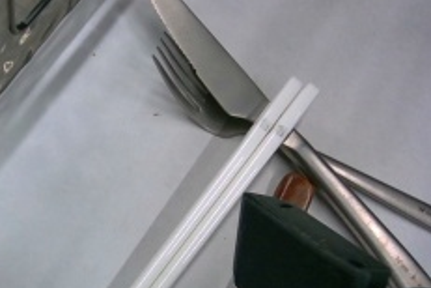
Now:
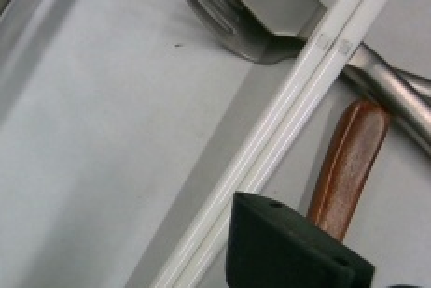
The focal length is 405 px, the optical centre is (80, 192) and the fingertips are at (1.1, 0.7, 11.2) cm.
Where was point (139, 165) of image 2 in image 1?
[117, 204]
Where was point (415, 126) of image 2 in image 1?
[332, 197]
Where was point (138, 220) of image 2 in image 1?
[113, 248]
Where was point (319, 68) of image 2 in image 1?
[262, 143]
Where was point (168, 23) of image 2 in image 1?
[149, 96]
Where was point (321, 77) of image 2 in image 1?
[263, 150]
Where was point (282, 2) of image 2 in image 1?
[237, 92]
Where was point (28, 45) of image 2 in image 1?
[37, 99]
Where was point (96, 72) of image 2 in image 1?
[89, 126]
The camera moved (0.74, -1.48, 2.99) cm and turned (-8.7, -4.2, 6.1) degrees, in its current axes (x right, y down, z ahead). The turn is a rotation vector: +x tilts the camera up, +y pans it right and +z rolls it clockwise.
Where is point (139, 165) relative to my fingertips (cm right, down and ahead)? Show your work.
In image 1: (117, 204)
Lens distortion: small
With the camera's turn undone = (117, 204) rotated by (8.7, 4.2, -6.1) degrees = (145, 136)
Shift in y = 136 - 165 = -29 px
Pixels from centre = 136 - 192 = -56 px
Depth = (focal length * move down - pixels from centre * move ahead) / shift = (405 * (-1.48) - (-56) * 2.99) / (-29) = (-599.4 - (-167.44)) / (-29) = -431.96 / (-29) = 14.9 cm
Right of the camera = (x - centre x) * depth / focal length = (139 - 80) * 14.9 / 405 = 2.2 cm
Down from the camera = (y - centre y) * depth / focal length = (165 - 192) * 14.9 / 405 = -1.0 cm
Offset = (right, down, depth) - fingertips = (2.2, -1.0, 14.9) - (1.1, 0.7, 11.2) = (1.1, -1.7, 3.7) cm
Between the fingers? no
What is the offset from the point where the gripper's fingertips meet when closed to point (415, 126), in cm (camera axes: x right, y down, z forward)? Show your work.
In image 1: (332, 197)
Lens distortion: small
With the camera's turn undone = (332, 197) rotated by (8.7, 4.2, -6.1) degrees = (375, 103)
Shift in x = 375 - 415 = -40 px
Pixels from centre = 375 - 80 = 295 px
Depth = (focal length * move right - pixels from centre * move ahead) / shift = (405 * 0.74 - 295 * 2.99) / (-40) = (299.7 - 882.05) / (-40) = -582.35 / (-40) = 14.6 cm
Right of the camera = (x - centre x) * depth / focal length = (415 - 80) * 14.6 / 405 = 12.1 cm
Down from the camera = (y - centre y) * depth / focal length = (126 - 192) * 14.6 / 405 = -2.4 cm
Offset = (right, down, depth) - fingertips = (12.1, -2.4, 14.6) - (1.1, 0.7, 11.2) = (11.0, -3.1, 3.4) cm
Between the fingers? no
